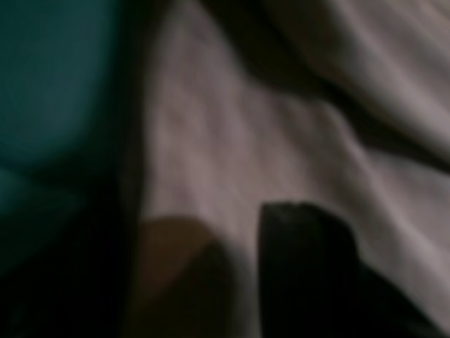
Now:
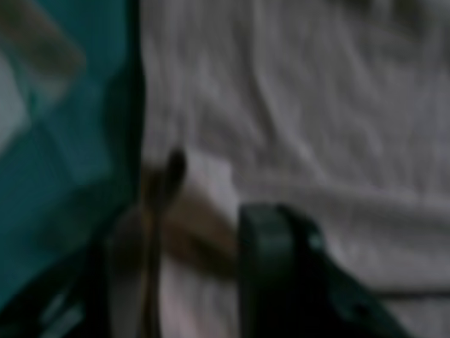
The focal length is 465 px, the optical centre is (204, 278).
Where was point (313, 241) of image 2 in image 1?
on the gripper
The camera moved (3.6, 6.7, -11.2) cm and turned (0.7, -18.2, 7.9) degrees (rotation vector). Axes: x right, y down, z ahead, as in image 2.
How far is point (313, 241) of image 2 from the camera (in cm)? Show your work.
Same point in image 1: it moves with the camera, so can't triangulate
Depth by eye ≈ 8.8 cm
